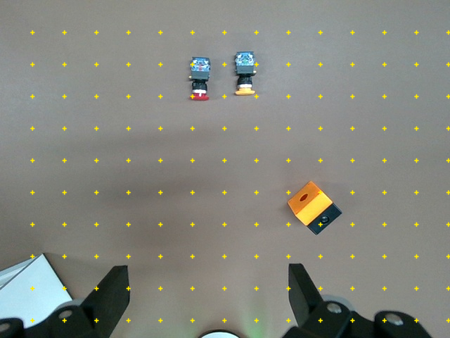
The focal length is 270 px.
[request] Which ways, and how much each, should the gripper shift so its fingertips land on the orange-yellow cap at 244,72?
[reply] Right 4.8 cm, up 20.2 cm, forward 37.8 cm
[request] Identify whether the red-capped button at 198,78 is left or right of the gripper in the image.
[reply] Left
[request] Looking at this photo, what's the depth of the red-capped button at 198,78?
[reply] 51.9 cm
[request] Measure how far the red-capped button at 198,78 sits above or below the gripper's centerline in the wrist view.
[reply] Up 19.2 cm
